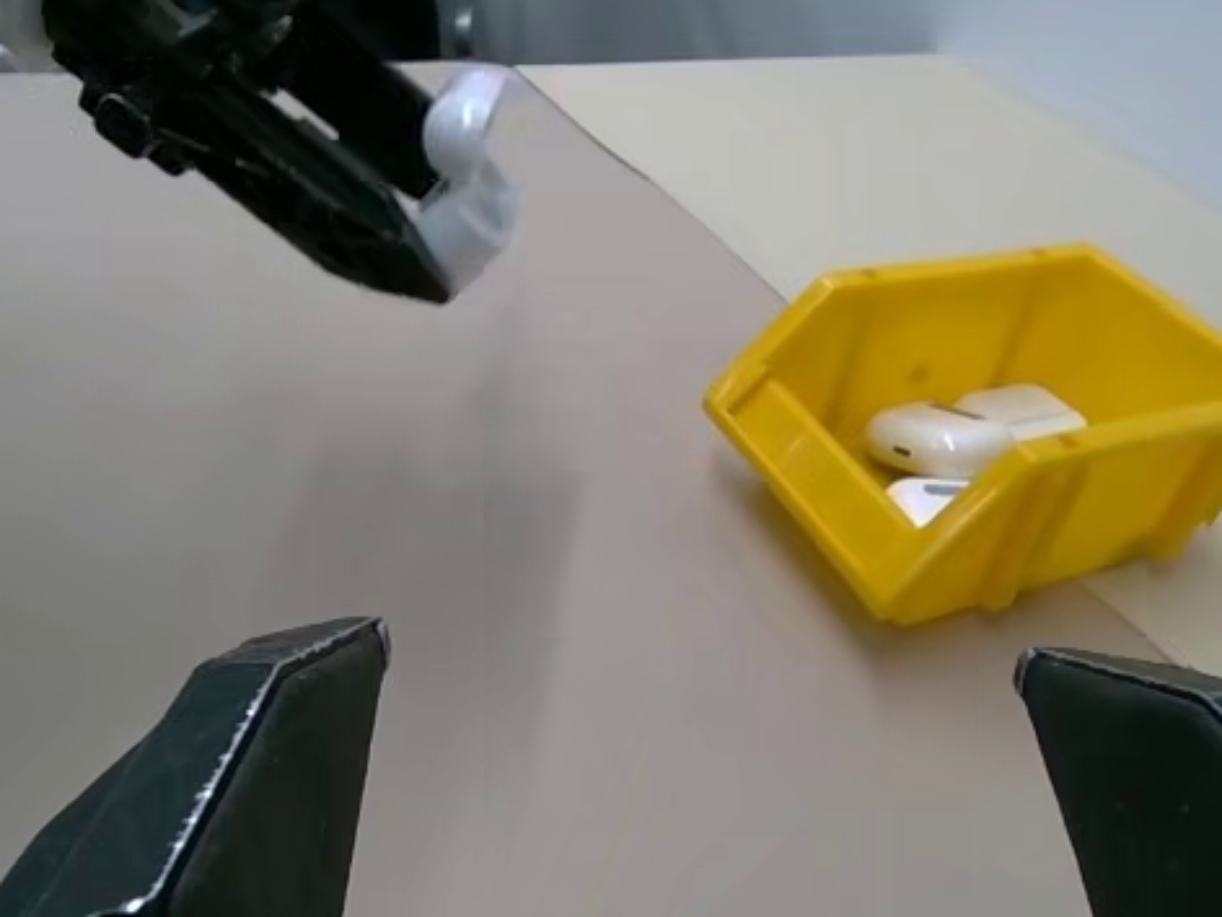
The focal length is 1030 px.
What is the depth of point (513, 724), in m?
0.286
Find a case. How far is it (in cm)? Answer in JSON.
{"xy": [472, 192], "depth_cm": 28.2}
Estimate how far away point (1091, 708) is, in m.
0.088
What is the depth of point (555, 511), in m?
0.355
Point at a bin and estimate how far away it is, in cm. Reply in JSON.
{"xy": [1065, 506], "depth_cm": 31.6}
